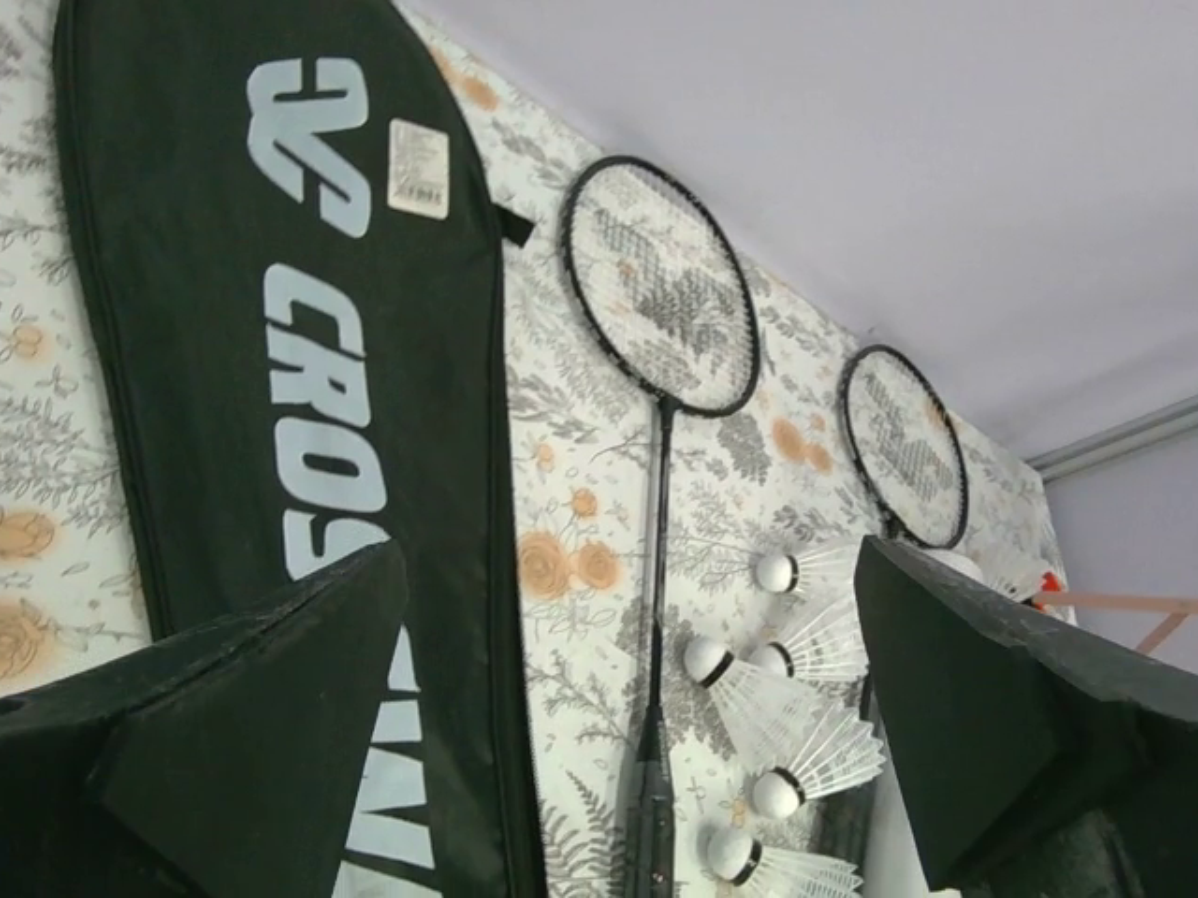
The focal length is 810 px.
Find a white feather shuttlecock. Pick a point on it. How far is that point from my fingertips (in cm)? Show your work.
Where the fingertips would meet: at (630, 559), depth ≈ 14.9 cm
White feather shuttlecock: at (768, 706), depth ≈ 47.3 cm
Ahead = object depth - fingertip depth = 47.3 - 14.9 = 32.4 cm
Right of the fingertips ≈ 7.6 cm
Down from the fingertips ≈ 12.8 cm
Distance = sqrt(ahead^2 + right^2 + down^2) = sqrt(32.4^2 + 7.6^2 + 12.8^2) = 35.7 cm
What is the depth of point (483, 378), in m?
0.459
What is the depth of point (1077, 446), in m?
0.997
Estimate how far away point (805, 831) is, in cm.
50.3
